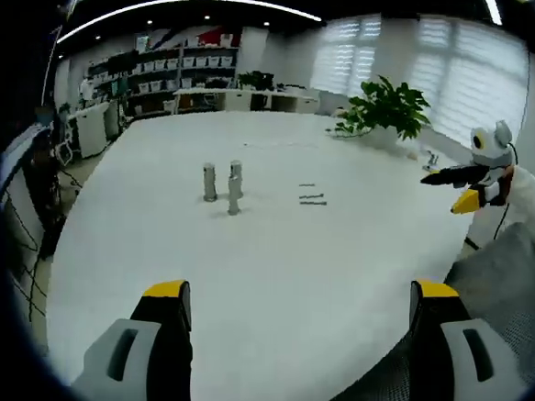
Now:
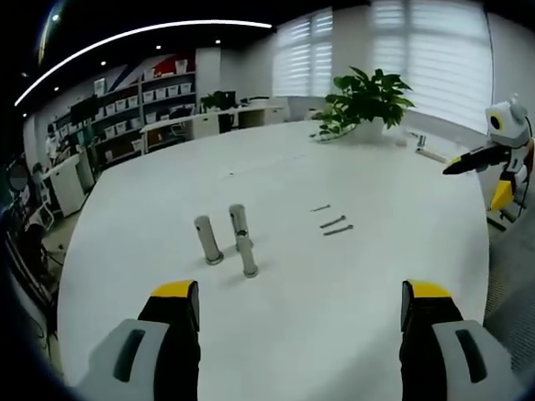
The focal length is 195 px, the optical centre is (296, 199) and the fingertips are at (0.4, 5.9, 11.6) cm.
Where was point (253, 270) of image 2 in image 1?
[236, 211]
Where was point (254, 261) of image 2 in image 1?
[238, 205]
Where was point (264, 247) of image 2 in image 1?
[251, 198]
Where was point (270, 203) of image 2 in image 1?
[269, 173]
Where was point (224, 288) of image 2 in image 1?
[210, 218]
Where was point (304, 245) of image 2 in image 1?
[282, 206]
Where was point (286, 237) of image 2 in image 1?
[271, 197]
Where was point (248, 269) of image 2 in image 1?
[232, 210]
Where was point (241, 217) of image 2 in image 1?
[238, 170]
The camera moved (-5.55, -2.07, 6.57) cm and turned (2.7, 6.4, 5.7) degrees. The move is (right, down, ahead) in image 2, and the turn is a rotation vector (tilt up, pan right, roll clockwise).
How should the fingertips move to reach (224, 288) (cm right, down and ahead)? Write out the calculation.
Same point in image 1: (210, 218)
Lens distortion: too large to triangulate
Estimated depth ≈ 19.8 cm
Right of the camera ≈ -8.4 cm
Down from the camera ≈ 10.4 cm
From the fingertips = (right, down, depth) - fingertips = (-8.4, 10.4, 19.8) - (0.4, 5.9, 11.6) = (-8.8, 4.5, 8.2) cm
Is that point where the fingertips would close? no
